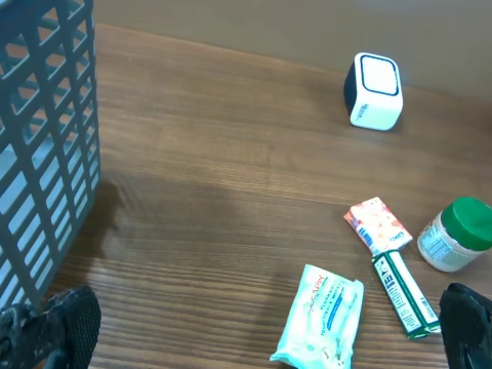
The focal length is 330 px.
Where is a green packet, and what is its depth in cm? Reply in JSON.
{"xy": [419, 321], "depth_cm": 35.3}
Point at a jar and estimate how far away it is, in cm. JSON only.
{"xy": [465, 230], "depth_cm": 37.5}
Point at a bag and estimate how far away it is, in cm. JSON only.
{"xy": [315, 346], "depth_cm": 30.7}
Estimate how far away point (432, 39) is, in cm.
68.1
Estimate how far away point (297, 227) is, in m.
0.433
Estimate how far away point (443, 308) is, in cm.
9.1
